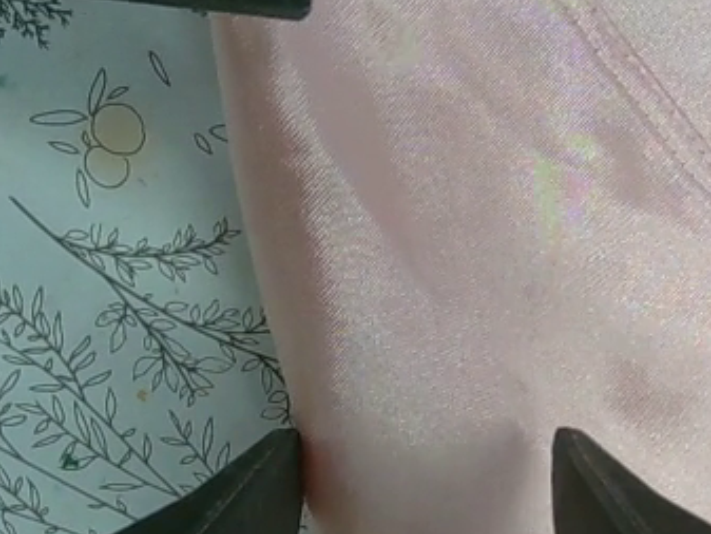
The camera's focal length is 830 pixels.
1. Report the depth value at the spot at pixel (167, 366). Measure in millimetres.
174 millimetres
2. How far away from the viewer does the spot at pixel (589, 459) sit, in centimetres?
12.2 centimetres
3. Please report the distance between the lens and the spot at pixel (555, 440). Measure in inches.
5.5 inches
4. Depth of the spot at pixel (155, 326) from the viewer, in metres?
0.172 metres
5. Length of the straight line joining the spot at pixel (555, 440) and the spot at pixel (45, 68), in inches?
4.6 inches
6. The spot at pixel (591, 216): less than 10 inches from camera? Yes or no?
Yes
